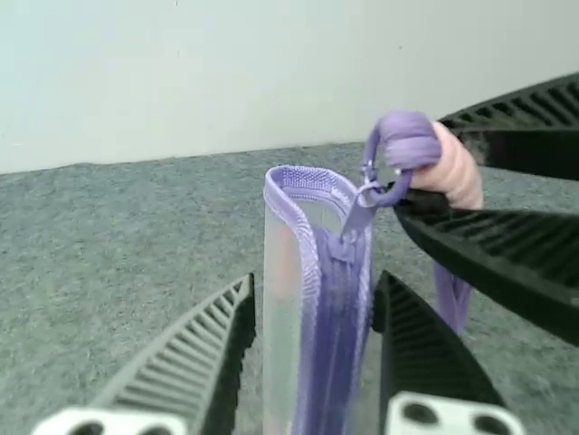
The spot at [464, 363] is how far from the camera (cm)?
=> approx. 9 centimeters
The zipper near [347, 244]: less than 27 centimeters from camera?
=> yes
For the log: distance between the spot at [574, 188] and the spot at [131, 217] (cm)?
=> approx. 57 centimeters
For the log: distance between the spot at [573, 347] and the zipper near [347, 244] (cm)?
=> approx. 36 centimeters
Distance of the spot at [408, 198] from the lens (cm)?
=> approx. 11 centimeters
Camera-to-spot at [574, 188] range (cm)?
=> approx. 55 centimeters
